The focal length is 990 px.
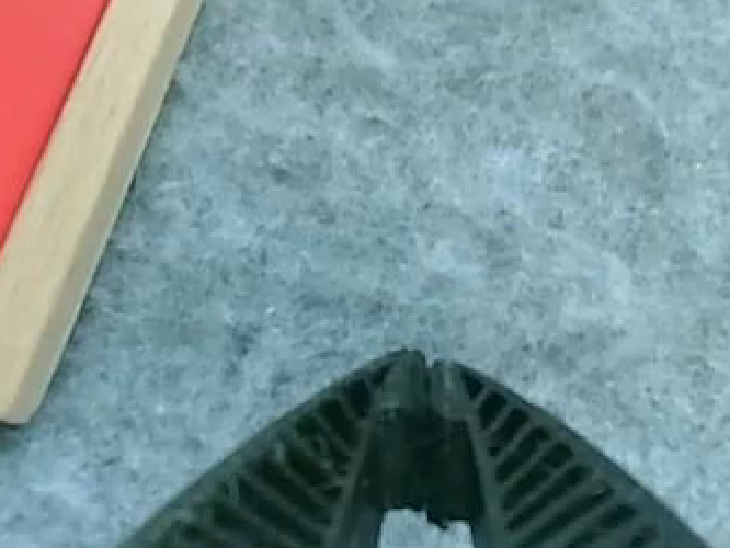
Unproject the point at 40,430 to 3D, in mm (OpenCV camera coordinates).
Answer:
(-46, 22, 152)

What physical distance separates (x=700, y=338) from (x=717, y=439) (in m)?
0.01

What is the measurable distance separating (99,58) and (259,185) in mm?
30

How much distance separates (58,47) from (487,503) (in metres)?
0.10

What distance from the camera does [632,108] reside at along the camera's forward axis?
15.1cm

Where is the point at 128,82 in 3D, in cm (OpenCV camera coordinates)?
(-3.5, -2.9, 15.1)

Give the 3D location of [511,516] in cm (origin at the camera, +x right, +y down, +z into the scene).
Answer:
(1.4, 2.3, 9.7)

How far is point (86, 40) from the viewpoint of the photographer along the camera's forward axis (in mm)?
152

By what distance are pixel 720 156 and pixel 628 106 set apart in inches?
0.65

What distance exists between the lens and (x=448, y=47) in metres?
0.16

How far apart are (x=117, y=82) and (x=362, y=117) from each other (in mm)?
37

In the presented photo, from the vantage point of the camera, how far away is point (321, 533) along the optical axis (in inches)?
3.83

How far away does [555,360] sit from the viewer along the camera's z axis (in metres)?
0.15

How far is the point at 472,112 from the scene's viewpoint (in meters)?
0.15

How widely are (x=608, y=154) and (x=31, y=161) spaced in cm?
8.5

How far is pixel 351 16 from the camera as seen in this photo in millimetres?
158

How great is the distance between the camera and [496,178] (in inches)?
5.96

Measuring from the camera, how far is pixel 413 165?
15.3cm
